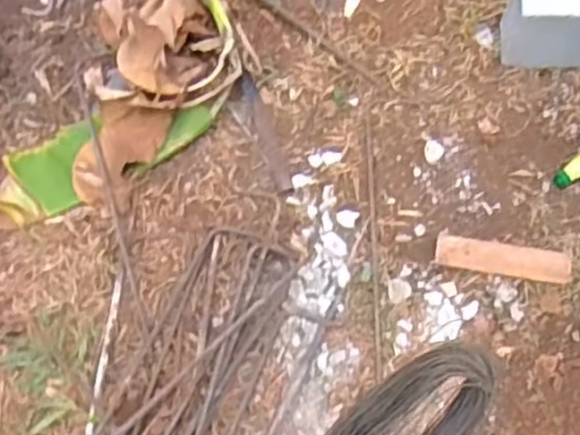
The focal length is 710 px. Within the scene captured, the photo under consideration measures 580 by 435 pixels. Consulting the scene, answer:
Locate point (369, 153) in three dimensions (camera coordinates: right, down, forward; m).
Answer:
(0.145, -0.117, 1.300)

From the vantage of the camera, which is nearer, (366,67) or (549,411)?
(549,411)

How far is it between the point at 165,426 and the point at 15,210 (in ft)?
1.514

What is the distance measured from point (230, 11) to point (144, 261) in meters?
0.482

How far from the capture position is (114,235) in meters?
1.260

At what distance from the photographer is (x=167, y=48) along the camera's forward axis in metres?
1.265

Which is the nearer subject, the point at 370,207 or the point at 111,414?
the point at 111,414

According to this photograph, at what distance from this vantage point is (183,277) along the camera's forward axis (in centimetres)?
123.1

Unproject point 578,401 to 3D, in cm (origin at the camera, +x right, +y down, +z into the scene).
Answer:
(45.0, 28.7, 107.5)

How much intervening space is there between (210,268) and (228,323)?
0.360 feet

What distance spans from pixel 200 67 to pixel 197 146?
0.461 feet

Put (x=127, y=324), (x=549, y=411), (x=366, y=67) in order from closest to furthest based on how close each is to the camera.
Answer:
(x=549, y=411), (x=127, y=324), (x=366, y=67)

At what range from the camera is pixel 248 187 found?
128.8 cm

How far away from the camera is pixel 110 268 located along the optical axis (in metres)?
1.244

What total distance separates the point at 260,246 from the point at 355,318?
20.8cm

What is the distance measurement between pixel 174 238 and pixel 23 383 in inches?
13.10

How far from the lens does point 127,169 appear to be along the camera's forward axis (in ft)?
4.154

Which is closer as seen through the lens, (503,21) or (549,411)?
(549,411)

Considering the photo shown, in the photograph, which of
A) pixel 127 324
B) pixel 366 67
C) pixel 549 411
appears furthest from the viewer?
pixel 366 67

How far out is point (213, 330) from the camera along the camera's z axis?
1187mm

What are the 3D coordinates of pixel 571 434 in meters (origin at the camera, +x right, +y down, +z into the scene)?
(0.433, 0.334, 1.060)

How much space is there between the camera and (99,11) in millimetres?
1348

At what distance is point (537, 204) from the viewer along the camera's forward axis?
124.5 centimetres
